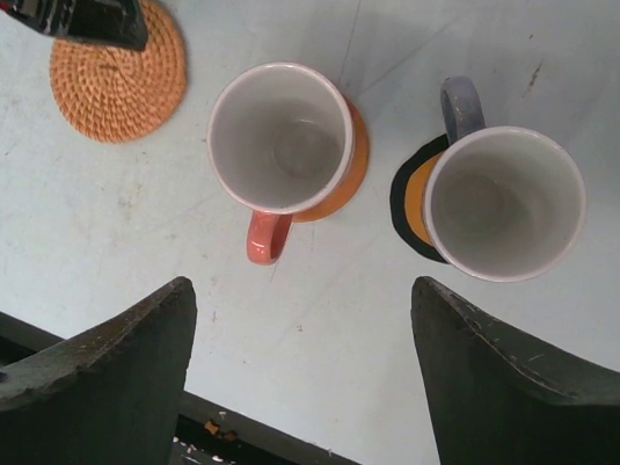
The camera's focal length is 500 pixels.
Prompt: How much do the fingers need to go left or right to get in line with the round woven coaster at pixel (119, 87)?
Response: Should be 0.122 m to the left.

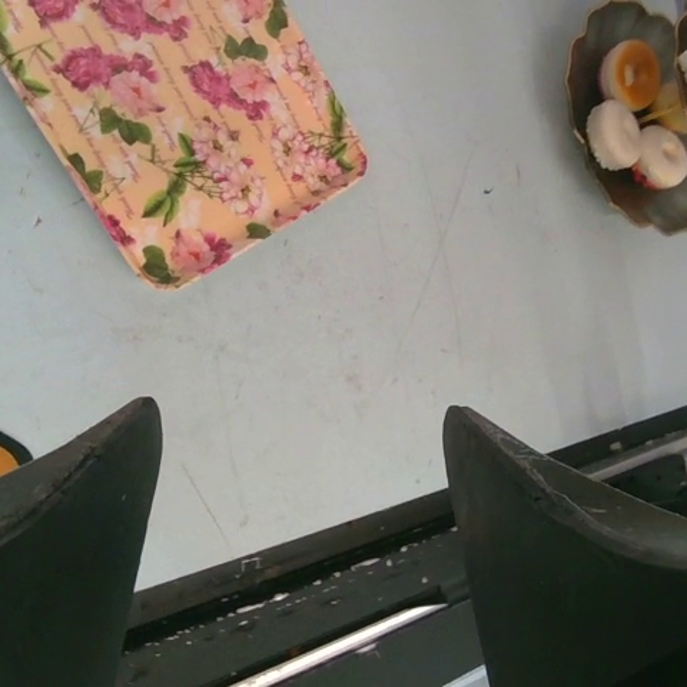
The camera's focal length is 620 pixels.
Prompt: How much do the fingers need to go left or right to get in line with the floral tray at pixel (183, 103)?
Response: Should be 0.085 m to the left.

